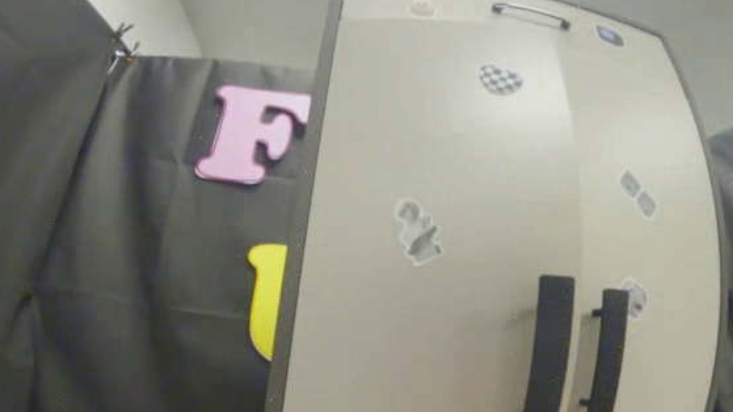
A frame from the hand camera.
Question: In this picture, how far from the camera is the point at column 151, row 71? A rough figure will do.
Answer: 160 centimetres

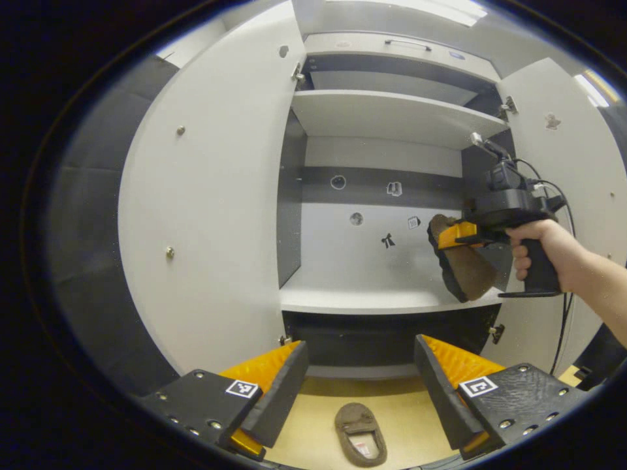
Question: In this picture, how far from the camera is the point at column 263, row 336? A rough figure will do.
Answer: 32 centimetres

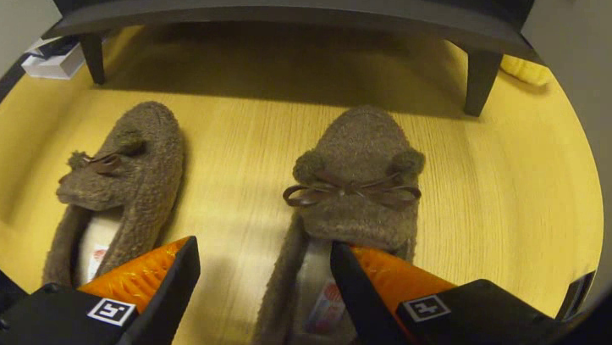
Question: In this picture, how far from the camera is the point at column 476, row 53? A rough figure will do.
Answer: 20 centimetres

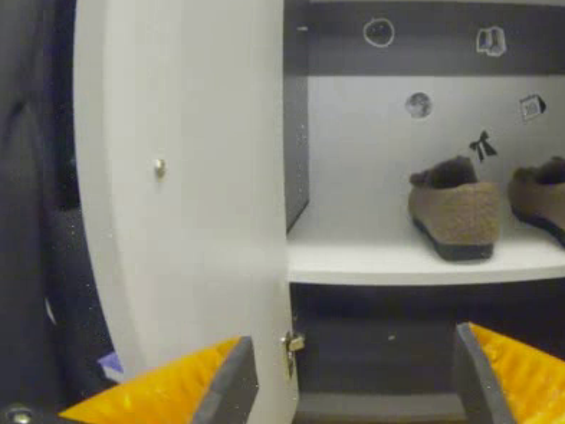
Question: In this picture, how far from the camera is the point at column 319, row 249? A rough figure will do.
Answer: 61 centimetres

